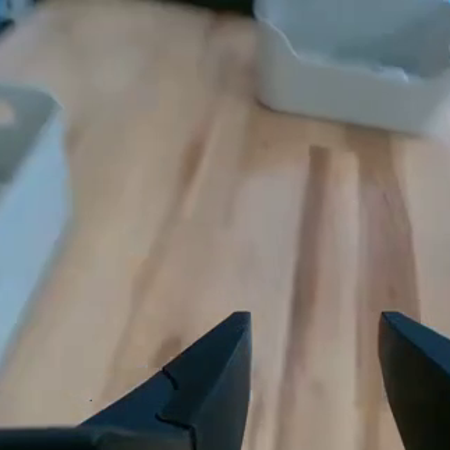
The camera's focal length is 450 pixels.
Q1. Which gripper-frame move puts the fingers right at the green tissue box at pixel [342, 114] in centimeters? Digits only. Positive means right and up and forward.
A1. Green tissue box not visible

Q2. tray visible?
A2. Yes

